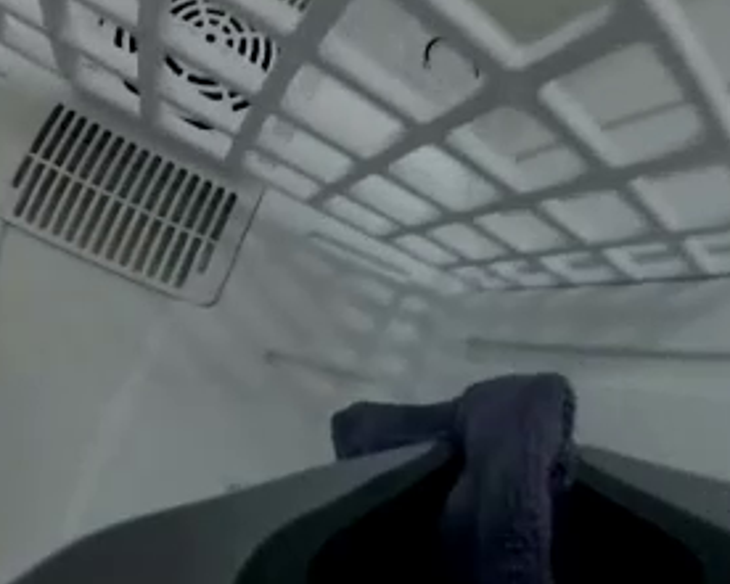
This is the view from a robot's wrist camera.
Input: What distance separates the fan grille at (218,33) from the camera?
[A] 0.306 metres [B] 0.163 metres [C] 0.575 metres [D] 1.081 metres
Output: B
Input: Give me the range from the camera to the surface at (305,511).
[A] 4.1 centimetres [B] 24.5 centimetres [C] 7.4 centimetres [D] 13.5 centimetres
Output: C
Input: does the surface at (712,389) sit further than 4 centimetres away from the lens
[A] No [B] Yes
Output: B
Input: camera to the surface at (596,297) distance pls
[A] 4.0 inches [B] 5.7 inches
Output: B
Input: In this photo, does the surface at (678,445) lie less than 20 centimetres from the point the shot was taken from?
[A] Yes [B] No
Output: A
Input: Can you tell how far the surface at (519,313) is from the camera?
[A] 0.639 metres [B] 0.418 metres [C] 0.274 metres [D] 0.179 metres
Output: D
